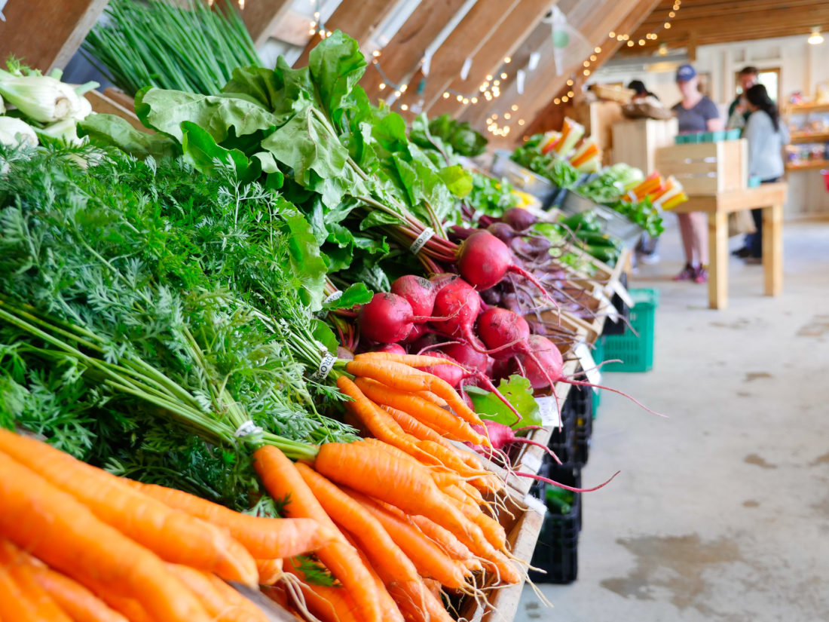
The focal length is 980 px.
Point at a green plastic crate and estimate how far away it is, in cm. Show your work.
Location: (630, 341)
Opposite edges: (622, 371), (652, 289)
Apparent span = √((652 − 622)² + (371 − 289)²) = 87 px
Physical span ≈ 41.0 cm
Distance = focal length × physical span ÷ apparent span = 980 × 41.0 ÷ 87 = 461.8 cm
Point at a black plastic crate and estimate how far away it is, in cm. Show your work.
Location: (558, 532)
Opposite edges: (554, 582), (564, 469)
Apparent span = √((564 − 554)² + (582 − 469)²) = 113 px
Physical span ≈ 34.5 cm
Distance = focal length × physical span ÷ apparent span = 980 × 34.5 ÷ 113 = 299.2 cm
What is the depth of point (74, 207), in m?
1.97
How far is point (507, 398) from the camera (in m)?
2.46
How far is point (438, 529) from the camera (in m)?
2.10
